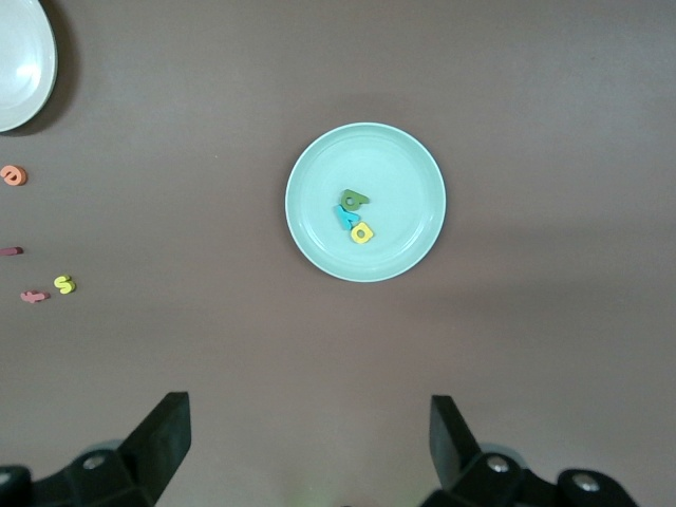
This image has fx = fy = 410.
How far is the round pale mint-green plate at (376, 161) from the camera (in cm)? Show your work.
True size ≈ 19.8 cm
Edges: (285, 202), (445, 202)
Apparent size = 445 − 285 = 160 px
Depth = focal length × true size ÷ apparent size = 410 × 19.8 ÷ 160 = 50.7 cm
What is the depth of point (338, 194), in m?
0.524
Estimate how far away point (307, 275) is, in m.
0.558
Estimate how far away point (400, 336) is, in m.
0.577
